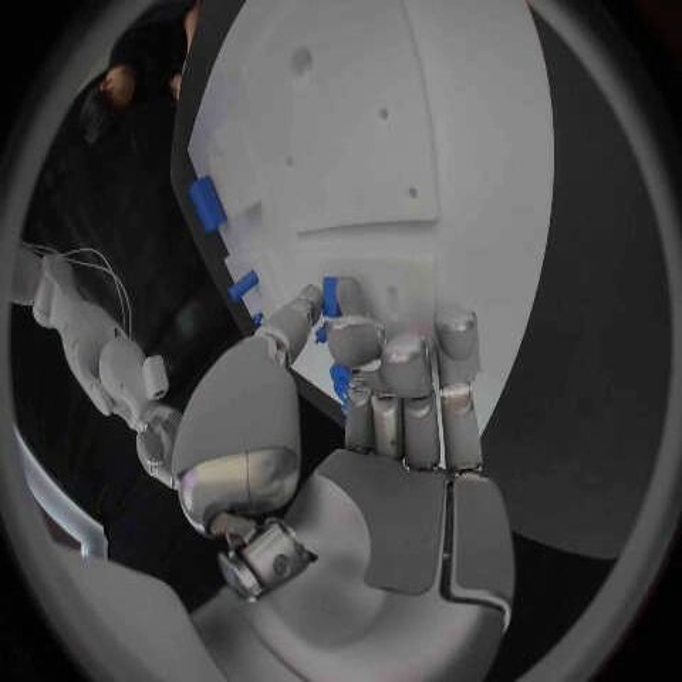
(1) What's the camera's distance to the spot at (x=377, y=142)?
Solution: 0.071 m
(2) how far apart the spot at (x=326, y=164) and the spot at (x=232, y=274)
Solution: 0.255 m
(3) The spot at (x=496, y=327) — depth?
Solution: 0.087 m
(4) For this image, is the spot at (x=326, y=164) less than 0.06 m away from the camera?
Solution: no
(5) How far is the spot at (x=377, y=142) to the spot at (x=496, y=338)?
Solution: 0.105 m
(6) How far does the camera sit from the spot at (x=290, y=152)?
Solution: 0.100 m
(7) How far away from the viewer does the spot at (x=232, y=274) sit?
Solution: 0.280 m
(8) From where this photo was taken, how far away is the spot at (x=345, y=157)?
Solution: 0.084 m
